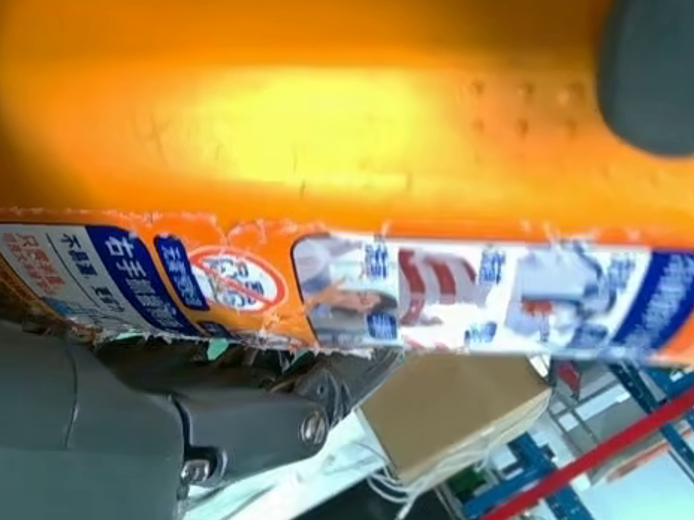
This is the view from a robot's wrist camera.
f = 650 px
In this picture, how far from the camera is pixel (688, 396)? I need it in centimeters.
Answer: 207.7 cm
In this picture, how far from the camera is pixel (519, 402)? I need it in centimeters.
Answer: 75.9 cm
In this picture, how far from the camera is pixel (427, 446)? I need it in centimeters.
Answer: 75.5 cm
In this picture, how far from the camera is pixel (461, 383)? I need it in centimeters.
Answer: 77.3 cm
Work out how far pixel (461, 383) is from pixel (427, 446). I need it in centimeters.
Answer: 8.2 cm
